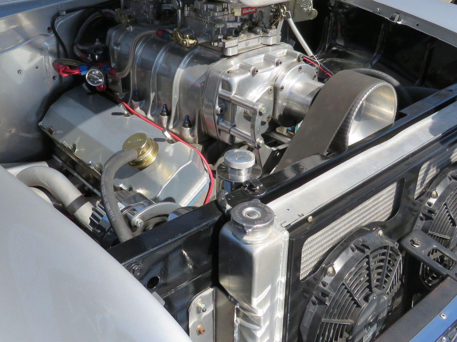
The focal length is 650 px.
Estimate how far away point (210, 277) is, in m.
1.112
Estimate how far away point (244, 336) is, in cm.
110.2
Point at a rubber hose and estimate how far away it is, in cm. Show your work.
Location: (111, 192)
Edges: (115, 153), (120, 242)
Span in the image = √((120 − 115)² + (242 − 153)²) = 89 px
True span ≈ 17.8 cm
Depth = focal length × true span / span in the image = 650 × 17.8 / 89 = 130.0 cm
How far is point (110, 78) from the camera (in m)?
1.930
